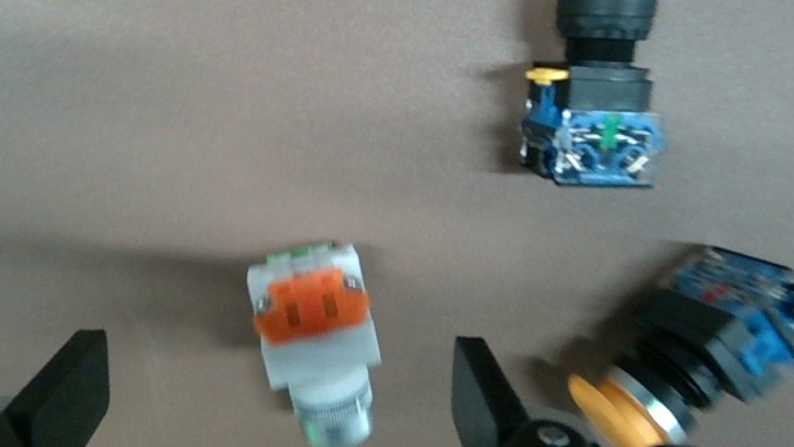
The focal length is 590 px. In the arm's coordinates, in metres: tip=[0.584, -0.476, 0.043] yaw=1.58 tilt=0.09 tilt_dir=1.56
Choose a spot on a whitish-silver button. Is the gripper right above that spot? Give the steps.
Whitish-silver button: at (315, 338)
Going straight down, the gripper lands at: (279, 342)
Error right in the image ≈ 0.012 m
Error up in the image ≈ 0.001 m
Image right, in the arm's axes = (cos(yaw), sin(yaw)) = (cos(1.58), sin(1.58)) = (-0.009, 1.000)
Image up, in the arm's axes = (-sin(yaw), cos(yaw)) = (-1.000, -0.009)
Move = error right × image right + error up × image up = 0.012 × (-0.009, 1.000) + 0.001 × (-1.000, -0.009) = (-0.001, 0.012) m
Target = tip + move = (0.584, -0.476) + (-0.001, 0.012) = (0.583, -0.464) m
Distance to move = √((-0.001)² + 0.012²) = 0.012 m
Lined up (within 0.02 m)? 0.012 < 0.02, so yes
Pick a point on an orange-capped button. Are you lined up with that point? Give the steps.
Orange-capped button: at (679, 378)
Going straight down, the gripper lands at: (279, 342)
Error right in the image ≈ 0.133 m
Error up in the image ≈ -0.019 m
Image right, in the arm's axes = (cos(yaw), sin(yaw)) = (cos(1.58), sin(1.58)) = (-0.009, 1.000)
Image up, in the arm's axes = (-sin(yaw), cos(yaw)) = (-1.000, -0.009)
Move = error right × image right + error up × image up = 0.133 × (-0.009, 1.000) + (-0.019) × (-1.000, -0.009) = (0.018, 0.133) m
Target = tip + move = (0.584, -0.476) + (0.018, 0.133) = (0.602, -0.343) m
Distance to move = √(0.018² + 0.133²) = 0.134 m
Lined up (within 0.02 m)? 0.134 ≥ 0.02, so no
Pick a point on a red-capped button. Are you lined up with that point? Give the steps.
Red-capped button: at (597, 65)
Going straight down, the gripper lands at: (279, 342)
Error right in the image ≈ 0.102 m
Error up in the image ≈ 0.084 m
Image right, in the arm's axes = (cos(yaw), sin(yaw)) = (cos(1.58), sin(1.58)) = (-0.009, 1.000)
Image up, in the arm's axes = (-sin(yaw), cos(yaw)) = (-1.000, -0.009)
Move = error right × image right + error up × image up = 0.102 × (-0.009, 1.000) + 0.084 × (-1.000, -0.009) = (-0.085, 0.101) m
Target = tip + move = (0.584, -0.476) + (-0.085, 0.101) = (0.499, -0.375) m
Distance to move = √((-0.085)² + 0.101²) = 0.132 m
Lined up (within 0.02 m)? 0.132 ≥ 0.02, so no
